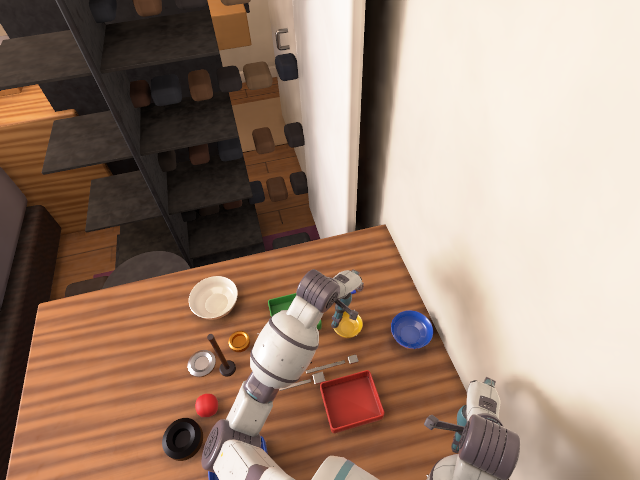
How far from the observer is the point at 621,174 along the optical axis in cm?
57.3

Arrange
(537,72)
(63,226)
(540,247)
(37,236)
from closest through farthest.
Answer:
(537,72)
(540,247)
(37,236)
(63,226)

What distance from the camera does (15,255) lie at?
7.515 ft

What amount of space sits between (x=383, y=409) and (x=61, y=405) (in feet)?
3.25

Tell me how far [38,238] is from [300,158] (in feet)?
5.57

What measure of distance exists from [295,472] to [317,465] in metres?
0.06

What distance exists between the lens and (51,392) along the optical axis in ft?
4.33

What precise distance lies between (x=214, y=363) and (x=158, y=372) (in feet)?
0.60

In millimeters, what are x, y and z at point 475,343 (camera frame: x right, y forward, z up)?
(425, 1137, -283)

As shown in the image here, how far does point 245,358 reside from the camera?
4.478 ft

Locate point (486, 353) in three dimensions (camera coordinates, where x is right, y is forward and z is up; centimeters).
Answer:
(43.5, 108.7, -29.6)

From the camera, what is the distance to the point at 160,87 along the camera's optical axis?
1.90 meters

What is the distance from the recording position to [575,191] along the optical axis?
66.2cm

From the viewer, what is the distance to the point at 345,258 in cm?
160.2

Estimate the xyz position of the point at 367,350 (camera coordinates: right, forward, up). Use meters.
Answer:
(0.156, 1.366, -0.363)

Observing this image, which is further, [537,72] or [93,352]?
[93,352]

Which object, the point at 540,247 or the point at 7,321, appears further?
the point at 7,321

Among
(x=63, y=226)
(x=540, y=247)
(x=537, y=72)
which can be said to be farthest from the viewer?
(x=63, y=226)

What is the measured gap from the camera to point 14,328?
2019 millimetres

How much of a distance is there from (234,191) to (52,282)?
1253mm

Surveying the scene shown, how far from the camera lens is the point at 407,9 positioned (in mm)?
1085

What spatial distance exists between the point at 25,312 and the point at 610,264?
2.47 meters

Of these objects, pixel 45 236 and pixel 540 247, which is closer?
pixel 540 247
